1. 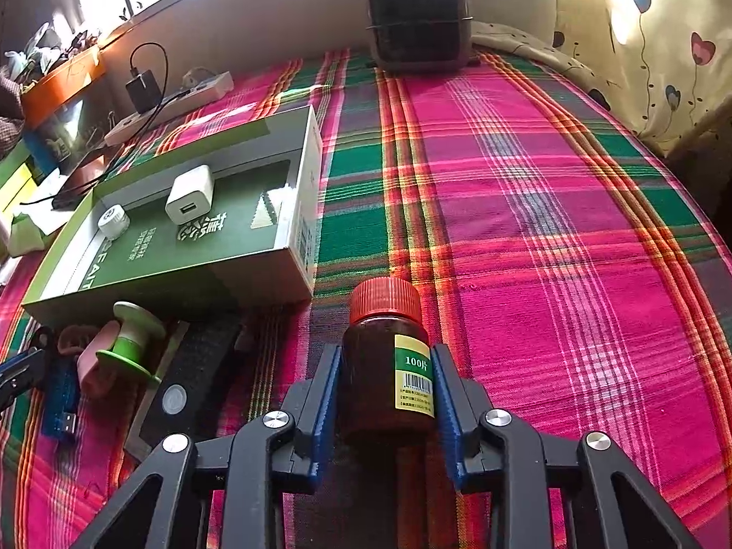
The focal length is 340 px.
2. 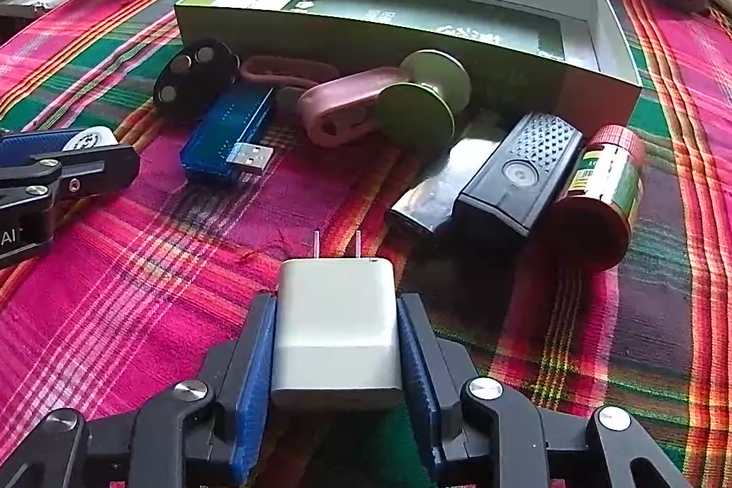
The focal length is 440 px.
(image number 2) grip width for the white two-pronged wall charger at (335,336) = 1.2 inches
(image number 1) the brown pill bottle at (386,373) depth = 3.8 inches
